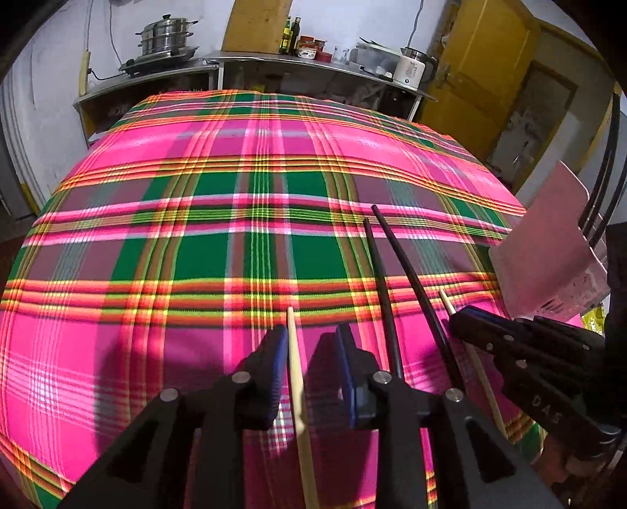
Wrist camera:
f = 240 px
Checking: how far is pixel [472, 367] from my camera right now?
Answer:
133 millimeters
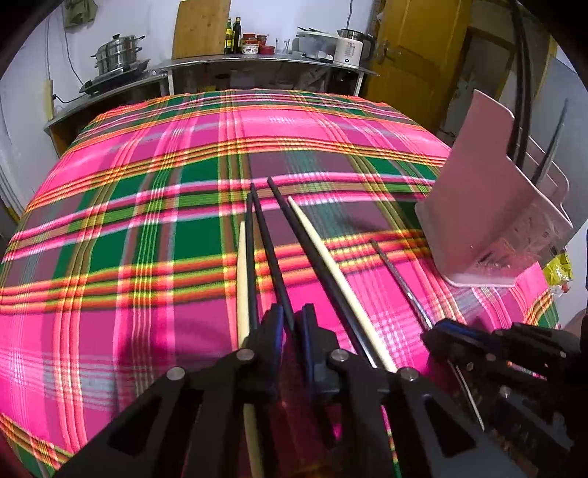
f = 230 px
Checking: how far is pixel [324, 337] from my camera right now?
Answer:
90 millimeters
